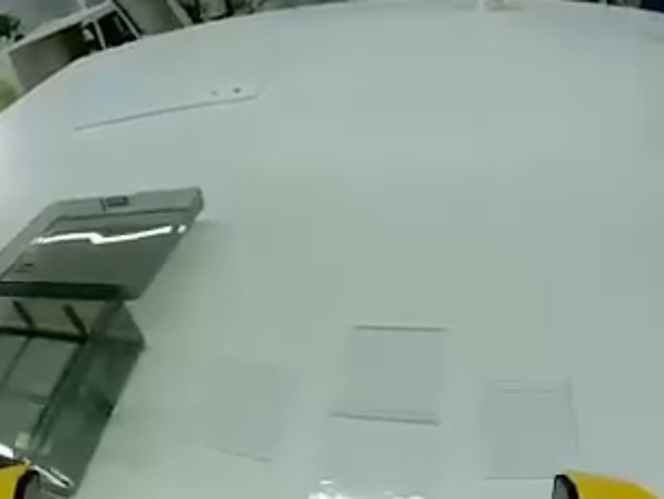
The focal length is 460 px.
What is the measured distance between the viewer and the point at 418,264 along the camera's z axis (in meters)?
0.29

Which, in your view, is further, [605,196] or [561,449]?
[605,196]

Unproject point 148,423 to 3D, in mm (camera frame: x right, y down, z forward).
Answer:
(-96, 93, 221)

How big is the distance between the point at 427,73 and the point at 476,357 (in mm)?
423

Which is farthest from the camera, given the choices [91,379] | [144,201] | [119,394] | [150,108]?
[150,108]

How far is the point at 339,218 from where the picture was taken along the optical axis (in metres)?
0.34

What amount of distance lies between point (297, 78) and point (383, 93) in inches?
5.76

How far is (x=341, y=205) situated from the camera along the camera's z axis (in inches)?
13.70

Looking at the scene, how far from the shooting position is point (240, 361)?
24.8cm

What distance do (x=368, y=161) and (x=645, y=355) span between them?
0.27m

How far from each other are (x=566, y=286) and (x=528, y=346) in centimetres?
5.3

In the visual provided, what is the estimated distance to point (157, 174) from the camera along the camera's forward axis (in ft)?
1.44

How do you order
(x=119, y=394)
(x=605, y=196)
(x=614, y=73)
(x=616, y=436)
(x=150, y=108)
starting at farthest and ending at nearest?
(x=150, y=108) > (x=614, y=73) > (x=605, y=196) > (x=119, y=394) > (x=616, y=436)

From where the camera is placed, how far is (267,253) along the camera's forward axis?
31.6 cm

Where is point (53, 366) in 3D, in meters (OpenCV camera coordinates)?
(-0.181, 0.076, 0.257)

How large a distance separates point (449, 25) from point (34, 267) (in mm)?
742

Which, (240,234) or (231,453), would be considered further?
(240,234)

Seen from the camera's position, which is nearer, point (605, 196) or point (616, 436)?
point (616, 436)

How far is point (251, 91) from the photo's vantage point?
22.98 inches

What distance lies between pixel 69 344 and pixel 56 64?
4.41 metres

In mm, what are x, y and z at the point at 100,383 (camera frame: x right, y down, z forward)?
(-120, 70, 214)

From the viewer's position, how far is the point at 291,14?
99.0 cm

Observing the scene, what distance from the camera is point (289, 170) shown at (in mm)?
400
